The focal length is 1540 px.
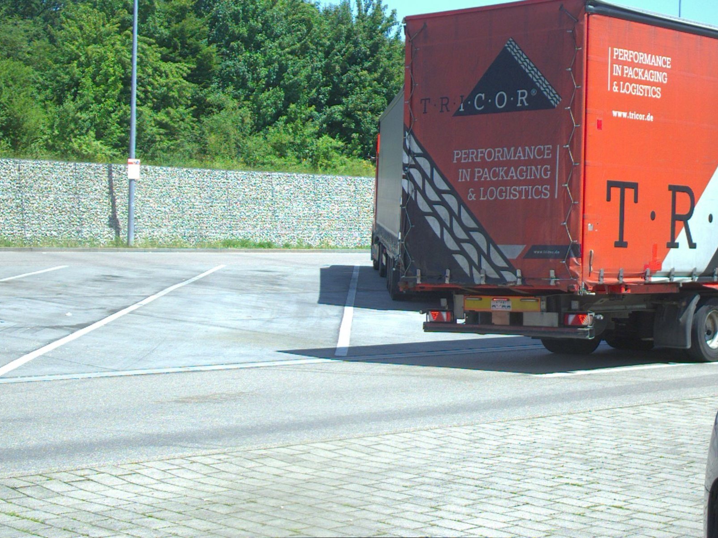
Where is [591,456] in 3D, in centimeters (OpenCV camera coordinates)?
(146, 117, 966)

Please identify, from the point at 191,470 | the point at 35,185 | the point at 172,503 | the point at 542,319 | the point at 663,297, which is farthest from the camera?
the point at 35,185

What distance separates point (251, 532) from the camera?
7111mm

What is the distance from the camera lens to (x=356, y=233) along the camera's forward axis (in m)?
55.3

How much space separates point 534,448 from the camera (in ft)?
33.0

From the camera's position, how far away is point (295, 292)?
29974 mm

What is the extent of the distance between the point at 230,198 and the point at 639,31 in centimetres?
3542

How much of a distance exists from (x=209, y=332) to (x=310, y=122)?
36376 mm

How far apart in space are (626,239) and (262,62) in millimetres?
41566

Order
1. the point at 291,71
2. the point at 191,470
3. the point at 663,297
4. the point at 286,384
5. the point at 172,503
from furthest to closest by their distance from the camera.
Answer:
the point at 291,71 > the point at 663,297 > the point at 286,384 > the point at 191,470 > the point at 172,503

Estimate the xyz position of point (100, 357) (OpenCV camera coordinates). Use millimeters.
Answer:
(-2979, 1008, 17733)

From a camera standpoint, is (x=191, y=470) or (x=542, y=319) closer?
(x=191, y=470)

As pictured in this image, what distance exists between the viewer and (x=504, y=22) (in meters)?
16.8

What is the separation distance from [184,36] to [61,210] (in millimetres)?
11023

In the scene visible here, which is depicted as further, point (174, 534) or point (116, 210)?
point (116, 210)

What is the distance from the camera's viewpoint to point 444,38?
17.3m

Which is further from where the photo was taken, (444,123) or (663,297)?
(663,297)

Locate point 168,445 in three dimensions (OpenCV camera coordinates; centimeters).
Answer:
(-130, 120, 1055)

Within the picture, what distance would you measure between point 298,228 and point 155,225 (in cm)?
601

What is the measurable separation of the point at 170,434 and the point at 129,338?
9.04m

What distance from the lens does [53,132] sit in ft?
161

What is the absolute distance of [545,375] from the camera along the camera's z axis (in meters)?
16.6

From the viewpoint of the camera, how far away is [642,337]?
1847cm
